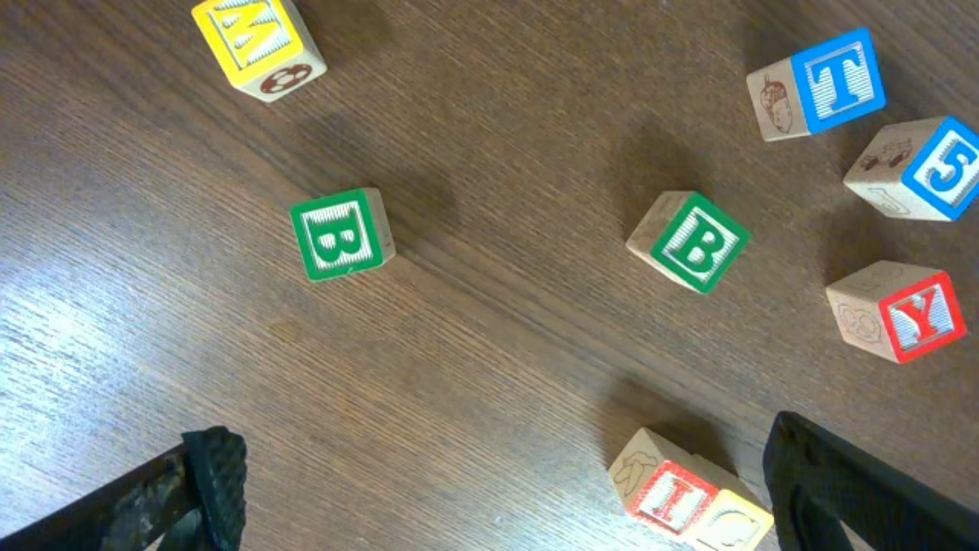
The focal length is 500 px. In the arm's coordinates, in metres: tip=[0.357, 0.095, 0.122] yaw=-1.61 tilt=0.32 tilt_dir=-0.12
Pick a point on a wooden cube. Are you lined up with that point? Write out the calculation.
Wooden cube: at (892, 300)
Spot straight below the gripper: (480, 311)
Gap right in the picture ≈ 0.167 m
Gap up in the picture ≈ 0.011 m
Picture right, in the arm's axes = (cos(yaw), sin(yaw)) = (cos(-1.61), sin(-1.61)) = (-0.039, -0.999)
Picture up, in the arm's axes = (-sin(yaw), cos(yaw)) = (0.999, -0.039)
Move = gap right × picture right + gap up × picture up = 0.167 × (-0.039, -0.999) + 0.011 × (0.999, -0.039) = (0.004, -0.167) m
Goal = tip + move = (0.357, 0.095) + (0.004, -0.167) = (0.361, -0.072) m
Length of the move = √(0.004² + (-0.167)²) = 0.167 m
Lined up (within 0.02 m)? 0.167 ≥ 0.02, so no
